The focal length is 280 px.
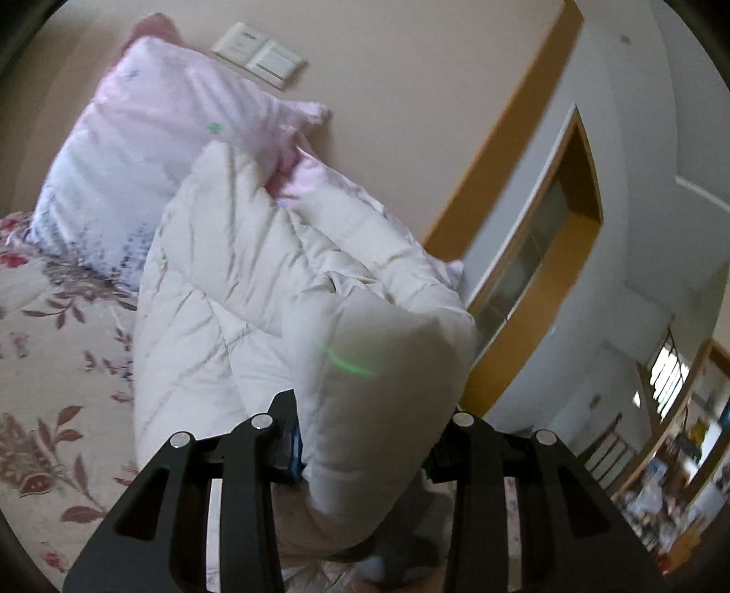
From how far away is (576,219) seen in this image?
1.499 meters

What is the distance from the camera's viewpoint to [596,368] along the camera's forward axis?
324.0 cm

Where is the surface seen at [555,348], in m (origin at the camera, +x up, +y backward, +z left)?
(-0.405, -1.802, -1.494)

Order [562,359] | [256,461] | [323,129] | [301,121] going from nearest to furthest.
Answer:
[256,461]
[301,121]
[323,129]
[562,359]

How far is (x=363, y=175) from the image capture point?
58.5 cm

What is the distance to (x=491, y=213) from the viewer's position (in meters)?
0.815

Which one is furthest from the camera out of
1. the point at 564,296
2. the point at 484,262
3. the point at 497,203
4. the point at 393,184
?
the point at 564,296

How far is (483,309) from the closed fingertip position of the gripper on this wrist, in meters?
1.626

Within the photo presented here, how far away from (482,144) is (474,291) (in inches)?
19.89

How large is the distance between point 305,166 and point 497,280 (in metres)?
0.829

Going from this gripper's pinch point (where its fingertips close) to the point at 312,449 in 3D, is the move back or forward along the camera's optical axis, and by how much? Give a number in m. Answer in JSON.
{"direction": "back", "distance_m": 0.064}

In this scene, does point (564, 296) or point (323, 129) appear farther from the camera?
point (564, 296)

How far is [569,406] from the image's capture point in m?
3.580

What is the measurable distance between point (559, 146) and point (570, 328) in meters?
1.581

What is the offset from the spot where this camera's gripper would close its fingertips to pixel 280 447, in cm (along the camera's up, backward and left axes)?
(-0.8, 6.1, 2.4)

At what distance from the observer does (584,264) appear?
1.420 metres

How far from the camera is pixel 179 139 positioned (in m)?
0.297

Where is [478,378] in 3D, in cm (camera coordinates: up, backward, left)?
(-56.0, -176.5, -79.1)

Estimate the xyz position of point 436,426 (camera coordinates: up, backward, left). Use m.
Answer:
(-0.036, -0.071, -0.020)

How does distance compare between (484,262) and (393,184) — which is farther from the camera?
(484,262)

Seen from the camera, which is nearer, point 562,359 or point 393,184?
point 393,184

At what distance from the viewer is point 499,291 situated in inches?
62.35

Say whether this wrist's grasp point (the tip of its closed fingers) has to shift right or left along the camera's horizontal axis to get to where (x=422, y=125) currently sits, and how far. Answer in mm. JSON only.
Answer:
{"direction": "right", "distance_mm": 143}

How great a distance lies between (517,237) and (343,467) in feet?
3.540

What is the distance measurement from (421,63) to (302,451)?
759 mm

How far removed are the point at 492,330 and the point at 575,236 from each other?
0.901 m

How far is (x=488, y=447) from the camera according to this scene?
64mm
